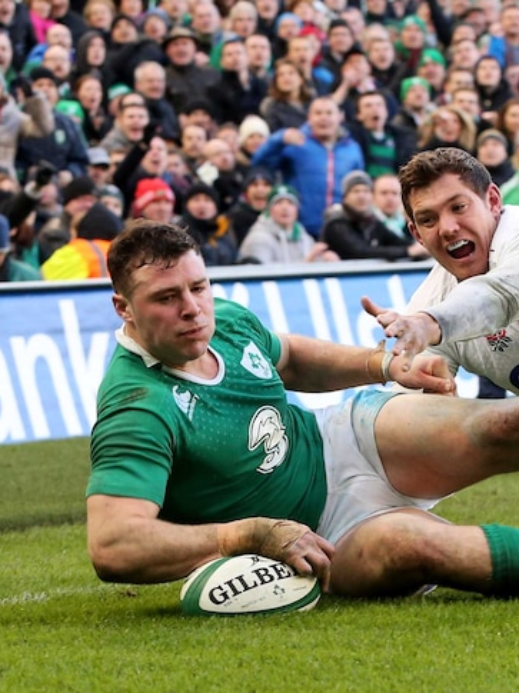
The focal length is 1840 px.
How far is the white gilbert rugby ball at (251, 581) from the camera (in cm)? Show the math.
Opposite edges: (180, 591), (320, 584)
Real span ≈ 37.5 cm
Span in pixels = √((320 − 180)² + (591 − 584)²) = 140 px
Depth = focal length × real span / span in pixels = 1840 × 37.5 / 140 = 492.9 cm
